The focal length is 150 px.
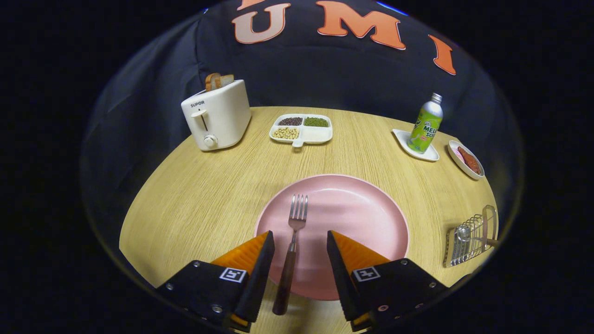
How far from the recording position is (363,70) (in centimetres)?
41.9

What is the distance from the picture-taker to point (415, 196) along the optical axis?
0.23 m

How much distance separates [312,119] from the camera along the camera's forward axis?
0.41 m

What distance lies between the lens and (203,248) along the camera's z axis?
16.0 cm

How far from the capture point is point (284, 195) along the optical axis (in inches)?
8.35

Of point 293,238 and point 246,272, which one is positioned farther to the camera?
point 293,238

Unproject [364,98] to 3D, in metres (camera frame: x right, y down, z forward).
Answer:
(0.266, -0.357, 0.520)

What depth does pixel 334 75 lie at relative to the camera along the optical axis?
473 mm

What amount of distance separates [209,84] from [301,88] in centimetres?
40.8

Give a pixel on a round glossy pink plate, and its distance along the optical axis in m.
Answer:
[361, 217], 0.200 m

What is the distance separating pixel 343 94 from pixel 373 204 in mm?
541

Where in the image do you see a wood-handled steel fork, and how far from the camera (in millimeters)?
(292,245), 155 millimeters

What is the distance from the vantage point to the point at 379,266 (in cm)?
6.5

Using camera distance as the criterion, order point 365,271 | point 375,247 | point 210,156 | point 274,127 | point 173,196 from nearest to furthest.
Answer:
point 365,271 < point 375,247 < point 173,196 < point 210,156 < point 274,127

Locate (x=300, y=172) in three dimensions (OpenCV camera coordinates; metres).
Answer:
(0.001, -0.001, 0.278)

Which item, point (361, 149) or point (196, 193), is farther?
point (361, 149)

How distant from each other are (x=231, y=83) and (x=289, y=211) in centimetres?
34.9

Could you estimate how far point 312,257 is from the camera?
0.16m

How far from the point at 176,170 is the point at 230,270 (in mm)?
355
